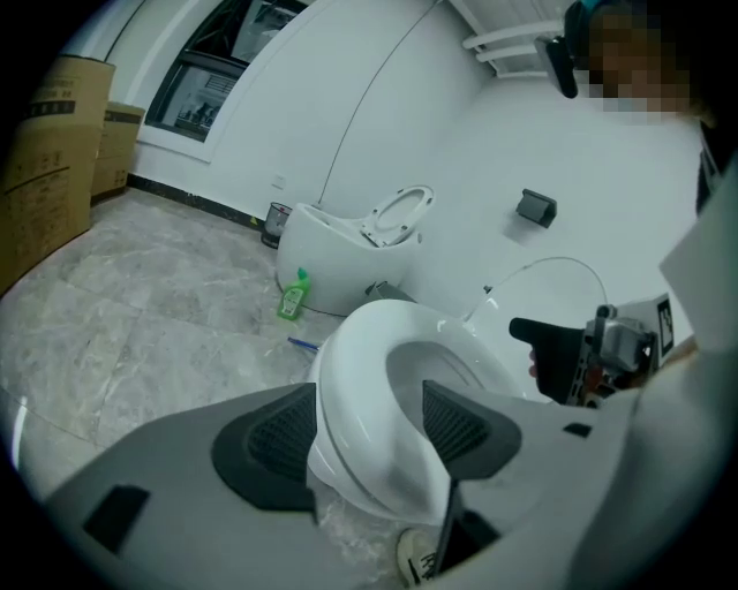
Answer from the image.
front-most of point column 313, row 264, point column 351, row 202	point column 313, row 264
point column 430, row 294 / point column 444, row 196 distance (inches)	29
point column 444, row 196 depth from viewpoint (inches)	43
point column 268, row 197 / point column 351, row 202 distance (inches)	26
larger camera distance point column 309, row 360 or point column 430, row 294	point column 430, row 294
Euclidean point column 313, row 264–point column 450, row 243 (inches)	32
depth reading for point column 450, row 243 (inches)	39
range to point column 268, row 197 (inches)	43
